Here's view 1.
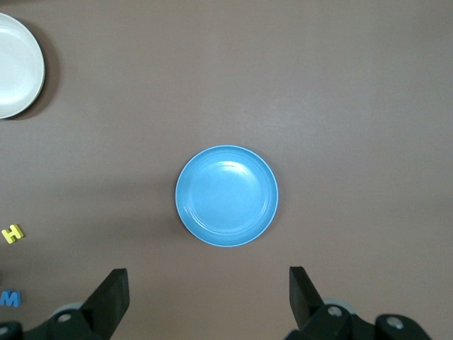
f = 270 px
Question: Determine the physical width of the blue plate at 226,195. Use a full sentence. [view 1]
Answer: For the blue plate at 226,195, the width is 19.9 centimeters.

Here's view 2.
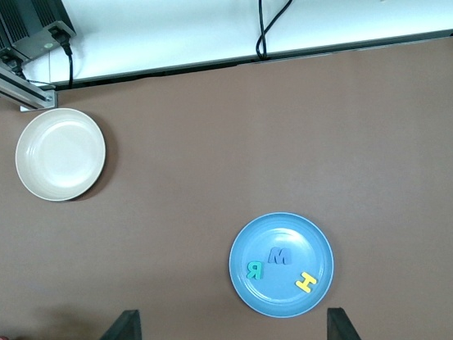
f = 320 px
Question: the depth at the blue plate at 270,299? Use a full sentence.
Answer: The blue plate at 270,299 lies at roughly 60.9 centimeters from the camera.

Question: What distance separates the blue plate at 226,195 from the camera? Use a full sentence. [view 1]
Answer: The distance from the camera to the blue plate at 226,195 is 54.2 centimeters.

